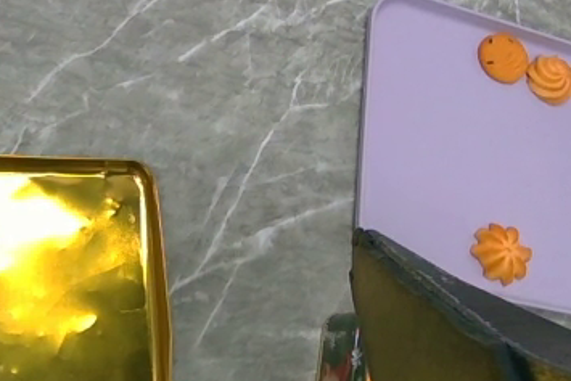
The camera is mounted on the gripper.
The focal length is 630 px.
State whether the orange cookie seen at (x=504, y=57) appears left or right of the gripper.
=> It's right for the orange cookie seen at (x=504, y=57).
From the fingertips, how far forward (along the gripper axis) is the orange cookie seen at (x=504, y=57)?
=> Roughly 29.9 centimetres ahead of the tips.
